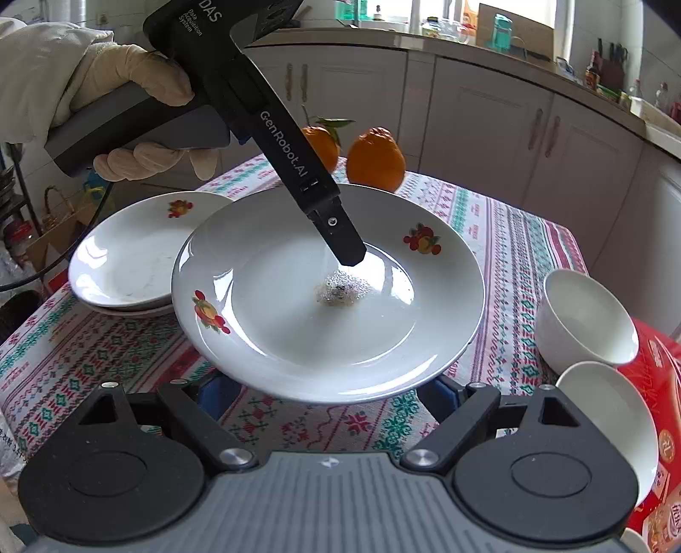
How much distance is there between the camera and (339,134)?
1002mm

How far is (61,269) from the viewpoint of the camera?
65.1cm

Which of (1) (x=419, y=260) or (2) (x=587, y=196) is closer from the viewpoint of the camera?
(1) (x=419, y=260)

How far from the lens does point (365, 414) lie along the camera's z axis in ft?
0.62

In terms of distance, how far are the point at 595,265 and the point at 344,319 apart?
1219 millimetres

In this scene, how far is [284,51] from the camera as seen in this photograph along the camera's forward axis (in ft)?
2.79

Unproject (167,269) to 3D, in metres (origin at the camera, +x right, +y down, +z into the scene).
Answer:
(-0.152, -0.022, 0.270)

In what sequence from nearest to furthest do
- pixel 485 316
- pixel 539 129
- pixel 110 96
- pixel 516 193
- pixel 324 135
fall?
pixel 110 96 < pixel 485 316 < pixel 324 135 < pixel 539 129 < pixel 516 193

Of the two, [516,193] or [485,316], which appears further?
[516,193]

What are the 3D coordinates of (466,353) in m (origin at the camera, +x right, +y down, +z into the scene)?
(0.107, 0.048, 0.229)

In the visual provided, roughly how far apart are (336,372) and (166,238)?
0.25m

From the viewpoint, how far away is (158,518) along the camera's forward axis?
0.04m

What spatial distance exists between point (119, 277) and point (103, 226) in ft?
0.21

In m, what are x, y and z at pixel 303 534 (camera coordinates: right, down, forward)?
(-0.004, 0.037, 0.037)

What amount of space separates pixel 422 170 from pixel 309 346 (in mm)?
990

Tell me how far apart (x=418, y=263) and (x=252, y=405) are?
0.451ft

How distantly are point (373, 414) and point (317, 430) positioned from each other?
0.121 feet

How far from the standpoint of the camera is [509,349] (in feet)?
0.76

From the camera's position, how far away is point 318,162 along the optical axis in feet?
0.42

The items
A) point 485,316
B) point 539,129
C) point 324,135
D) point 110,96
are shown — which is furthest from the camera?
point 539,129

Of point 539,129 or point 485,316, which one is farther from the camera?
point 539,129

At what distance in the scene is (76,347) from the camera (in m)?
0.20

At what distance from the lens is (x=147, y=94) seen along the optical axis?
5.13 inches
